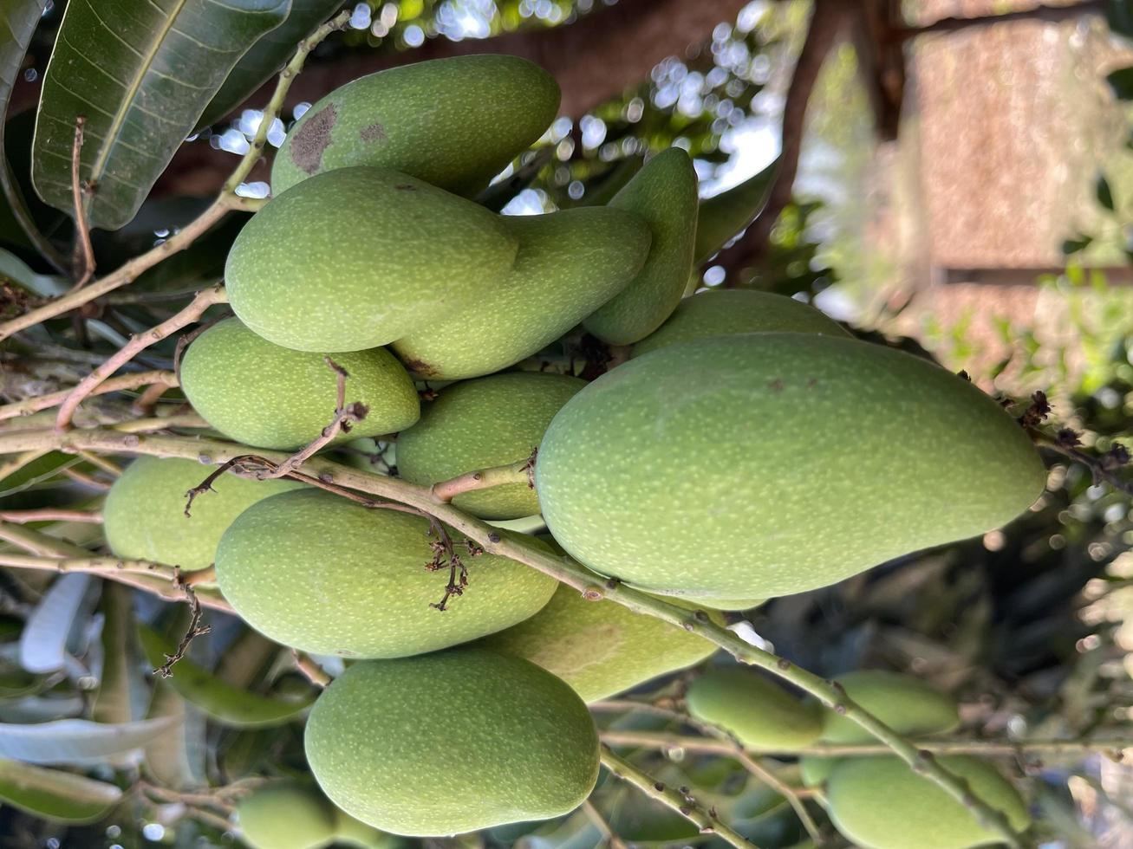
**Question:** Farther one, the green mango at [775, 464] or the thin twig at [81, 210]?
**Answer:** The thin twig

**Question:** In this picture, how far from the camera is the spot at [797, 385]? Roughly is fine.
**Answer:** About 25 cm

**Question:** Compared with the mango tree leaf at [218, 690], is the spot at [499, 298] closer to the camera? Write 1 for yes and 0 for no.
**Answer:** 1

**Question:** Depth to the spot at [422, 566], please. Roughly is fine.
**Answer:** About 30 cm

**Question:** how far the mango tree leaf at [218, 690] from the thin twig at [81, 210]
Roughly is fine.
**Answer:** About 17 cm

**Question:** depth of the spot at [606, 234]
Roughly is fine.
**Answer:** About 29 cm

